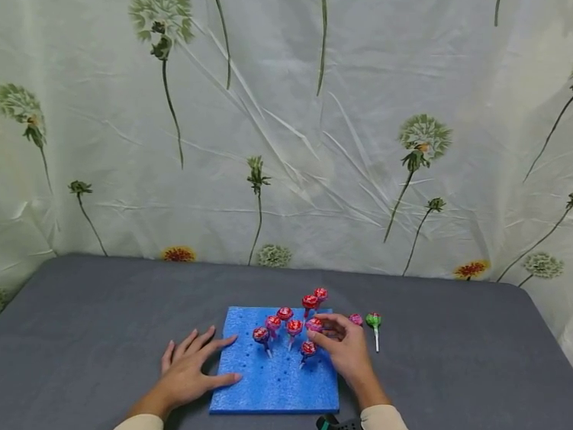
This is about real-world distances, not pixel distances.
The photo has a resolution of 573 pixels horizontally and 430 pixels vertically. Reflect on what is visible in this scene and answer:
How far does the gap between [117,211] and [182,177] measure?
0.154 m

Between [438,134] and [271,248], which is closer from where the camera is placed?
[438,134]

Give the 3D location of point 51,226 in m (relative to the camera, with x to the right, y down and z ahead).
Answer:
(-0.441, 0.026, 0.735)

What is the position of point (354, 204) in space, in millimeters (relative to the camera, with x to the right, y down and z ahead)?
(128, -21, 658)

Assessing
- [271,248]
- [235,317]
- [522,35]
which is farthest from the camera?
[271,248]

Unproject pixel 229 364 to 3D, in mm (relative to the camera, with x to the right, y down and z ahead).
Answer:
(-88, 258, 562)

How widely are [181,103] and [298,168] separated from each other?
0.203m

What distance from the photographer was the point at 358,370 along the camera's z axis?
48.5 cm

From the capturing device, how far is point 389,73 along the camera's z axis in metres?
0.503

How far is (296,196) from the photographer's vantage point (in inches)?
25.59

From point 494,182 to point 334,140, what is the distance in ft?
0.944

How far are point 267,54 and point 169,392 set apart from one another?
516 millimetres

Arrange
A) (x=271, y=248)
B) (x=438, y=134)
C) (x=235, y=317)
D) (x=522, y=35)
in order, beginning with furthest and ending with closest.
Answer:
(x=271, y=248)
(x=235, y=317)
(x=438, y=134)
(x=522, y=35)

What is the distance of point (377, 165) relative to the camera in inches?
23.55

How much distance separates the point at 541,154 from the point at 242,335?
621mm

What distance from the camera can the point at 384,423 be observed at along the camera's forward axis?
1.346ft

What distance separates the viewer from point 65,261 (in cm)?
76.3

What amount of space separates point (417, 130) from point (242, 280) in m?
0.453

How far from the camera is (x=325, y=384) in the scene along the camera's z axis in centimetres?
53.8

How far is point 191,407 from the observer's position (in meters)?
0.530

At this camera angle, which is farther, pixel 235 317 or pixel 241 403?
pixel 235 317

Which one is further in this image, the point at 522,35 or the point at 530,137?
the point at 530,137

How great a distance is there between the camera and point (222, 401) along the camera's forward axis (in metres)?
0.513
